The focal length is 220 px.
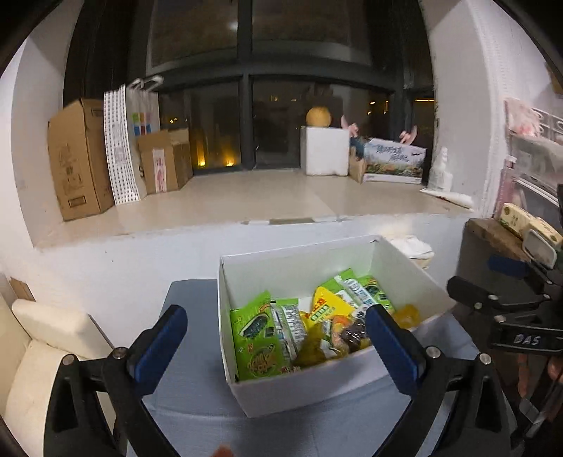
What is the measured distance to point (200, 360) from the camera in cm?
28.3

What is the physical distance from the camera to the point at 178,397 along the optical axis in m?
0.223

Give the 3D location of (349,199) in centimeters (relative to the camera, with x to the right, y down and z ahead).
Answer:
(18.6, -11.1, 52.6)

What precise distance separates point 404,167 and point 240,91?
72.0 centimetres

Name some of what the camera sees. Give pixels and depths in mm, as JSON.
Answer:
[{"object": "white box", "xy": [302, 386], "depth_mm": 177}, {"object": "round yellow fruit", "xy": [318, 116], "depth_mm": 685}, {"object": "snacks", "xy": [299, 327], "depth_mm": 312}, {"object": "grey table", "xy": [197, 414], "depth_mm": 204}]

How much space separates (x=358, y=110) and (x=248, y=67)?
52.3 centimetres

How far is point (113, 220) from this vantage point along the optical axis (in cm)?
46.8

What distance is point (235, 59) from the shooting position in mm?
623

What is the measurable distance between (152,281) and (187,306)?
0.139 metres

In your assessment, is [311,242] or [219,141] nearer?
[311,242]

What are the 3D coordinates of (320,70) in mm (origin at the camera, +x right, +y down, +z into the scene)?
(178, -725, 680)

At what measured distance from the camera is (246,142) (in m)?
0.829

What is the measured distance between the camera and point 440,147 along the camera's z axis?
23.04 inches

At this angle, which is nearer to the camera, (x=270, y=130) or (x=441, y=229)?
(x=441, y=229)

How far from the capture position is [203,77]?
64.5cm

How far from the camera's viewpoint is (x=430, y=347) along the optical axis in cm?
6.6

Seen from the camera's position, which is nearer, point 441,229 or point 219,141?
point 441,229

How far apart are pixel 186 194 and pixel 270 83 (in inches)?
23.37
